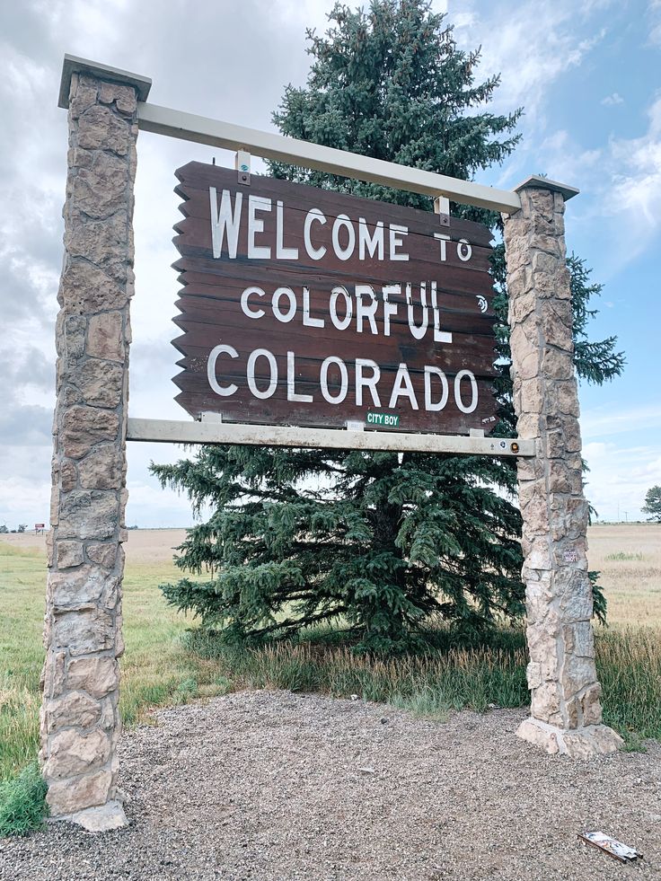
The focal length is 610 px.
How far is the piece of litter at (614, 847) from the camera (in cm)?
340.8
